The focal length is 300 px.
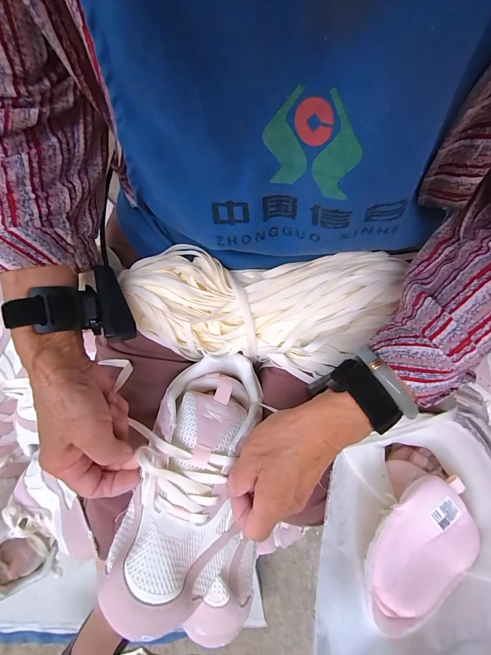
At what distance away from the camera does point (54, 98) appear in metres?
0.225

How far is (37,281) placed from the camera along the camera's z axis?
0.760 feet

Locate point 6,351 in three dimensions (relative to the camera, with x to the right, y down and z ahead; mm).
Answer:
(-384, 38, 488)

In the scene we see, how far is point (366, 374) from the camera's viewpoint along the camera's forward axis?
0.708ft

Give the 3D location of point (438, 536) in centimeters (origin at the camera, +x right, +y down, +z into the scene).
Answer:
(17.7, 19.1, 27.4)

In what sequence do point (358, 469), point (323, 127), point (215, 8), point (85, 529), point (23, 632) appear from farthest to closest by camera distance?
point (23, 632) > point (85, 529) > point (358, 469) > point (323, 127) > point (215, 8)

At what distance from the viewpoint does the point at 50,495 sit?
1.520ft

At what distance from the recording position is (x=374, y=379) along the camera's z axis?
211 millimetres

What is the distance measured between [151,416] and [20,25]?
0.314 m

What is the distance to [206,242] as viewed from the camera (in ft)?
0.861

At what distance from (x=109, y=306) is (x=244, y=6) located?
0.748 feet

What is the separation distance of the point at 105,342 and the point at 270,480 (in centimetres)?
24.2

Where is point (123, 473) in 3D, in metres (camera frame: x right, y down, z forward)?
(-0.109, 0.131, 0.271)

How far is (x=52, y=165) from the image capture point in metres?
0.233

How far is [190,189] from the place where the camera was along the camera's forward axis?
0.746 ft

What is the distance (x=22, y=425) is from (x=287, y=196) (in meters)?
0.558

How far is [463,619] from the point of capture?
0.770 ft

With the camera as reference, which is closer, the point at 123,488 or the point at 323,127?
the point at 323,127

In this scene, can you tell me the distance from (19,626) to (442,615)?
30.60 inches

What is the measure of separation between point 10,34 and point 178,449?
0.312m

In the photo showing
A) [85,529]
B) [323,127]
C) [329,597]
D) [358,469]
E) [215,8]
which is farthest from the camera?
[85,529]

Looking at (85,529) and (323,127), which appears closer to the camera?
(323,127)

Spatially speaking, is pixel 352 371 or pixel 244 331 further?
pixel 244 331
